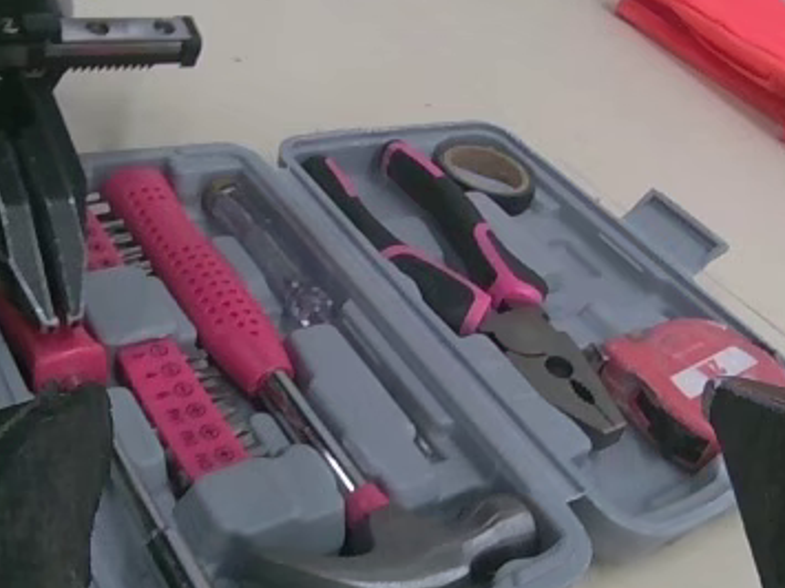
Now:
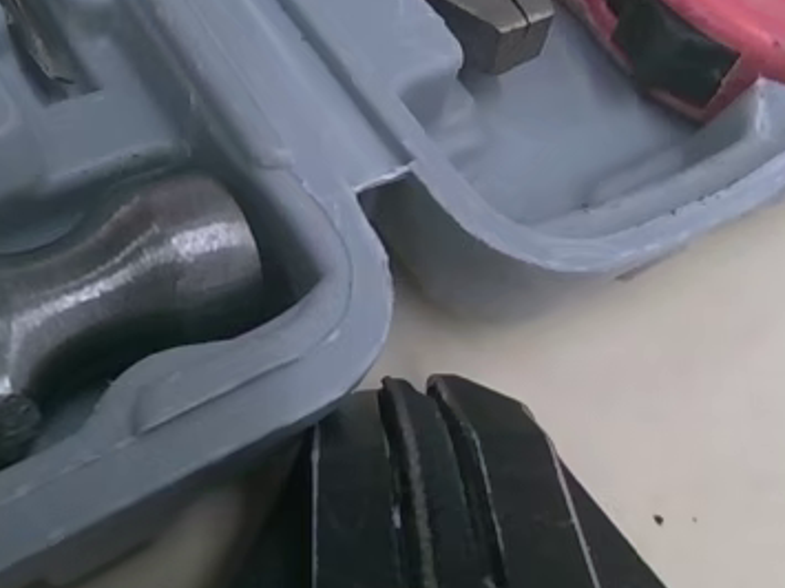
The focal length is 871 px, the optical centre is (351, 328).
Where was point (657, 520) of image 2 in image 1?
out of view
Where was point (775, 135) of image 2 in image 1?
[724, 470]
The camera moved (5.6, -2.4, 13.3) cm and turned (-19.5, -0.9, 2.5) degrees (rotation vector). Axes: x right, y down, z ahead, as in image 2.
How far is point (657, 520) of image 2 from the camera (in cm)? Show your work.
In image 1: out of view, so can't triangulate
Depth ~ 10.1 cm
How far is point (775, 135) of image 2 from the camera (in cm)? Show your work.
In image 1: (724, 470)
Lens distortion: small
With the camera's turn undone = (724, 470) rotated by (19.5, 0.9, -2.5) degrees = (742, 154)
Shift in x = 742 - 775 = -33 px
Pixels from centre = 742 - 351 = 391 px
Depth = (focal length * move right - pixels from centre * move ahead) / shift = (871 * 5.6 - 391 * 13.3) / (-33) = (4877.6 - 5200.3) / (-33) = -322.7 / (-33) = 9.8 cm
